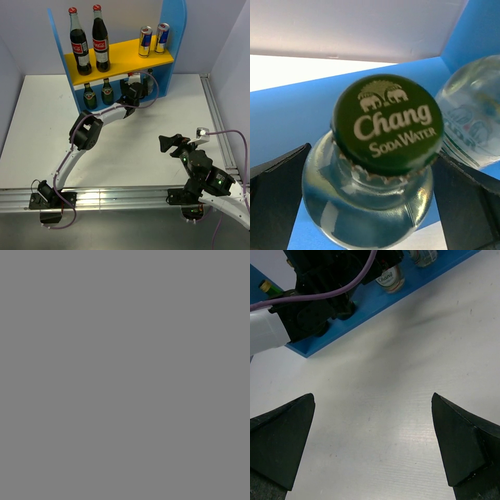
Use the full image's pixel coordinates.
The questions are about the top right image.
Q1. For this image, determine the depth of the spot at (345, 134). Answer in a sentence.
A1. Along the camera's viewing axis, the spot at (345, 134) is 7.5 cm out.

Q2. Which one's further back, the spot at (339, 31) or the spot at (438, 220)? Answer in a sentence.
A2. Of the spot at (339, 31) and the spot at (438, 220), the one farther from the camera is the spot at (339, 31).

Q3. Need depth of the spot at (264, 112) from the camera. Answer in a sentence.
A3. The camera's distance to the spot at (264, 112) comes out to 23.6 cm.

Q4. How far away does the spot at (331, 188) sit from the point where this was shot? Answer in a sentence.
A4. The distance between the lens and the spot at (331, 188) is 11.0 cm.

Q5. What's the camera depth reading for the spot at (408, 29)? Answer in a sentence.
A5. The distance from the camera to the spot at (408, 29) is 26.9 cm.

